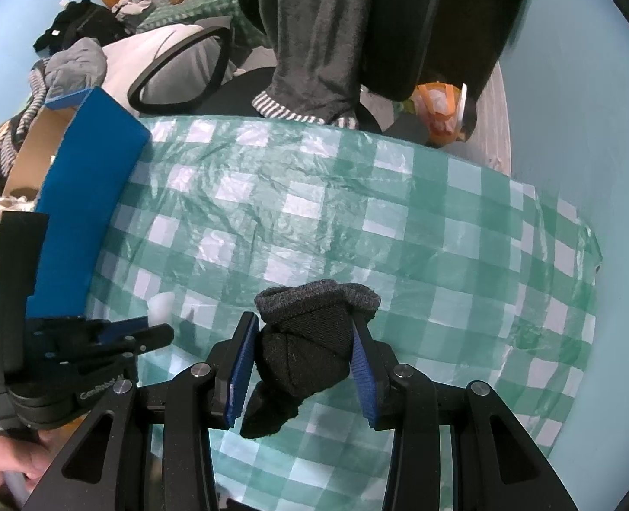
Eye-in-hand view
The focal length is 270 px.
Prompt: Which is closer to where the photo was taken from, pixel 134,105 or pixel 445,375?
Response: pixel 445,375

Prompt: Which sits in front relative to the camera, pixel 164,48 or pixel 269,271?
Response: pixel 269,271

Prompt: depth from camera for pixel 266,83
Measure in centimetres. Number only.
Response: 54.1

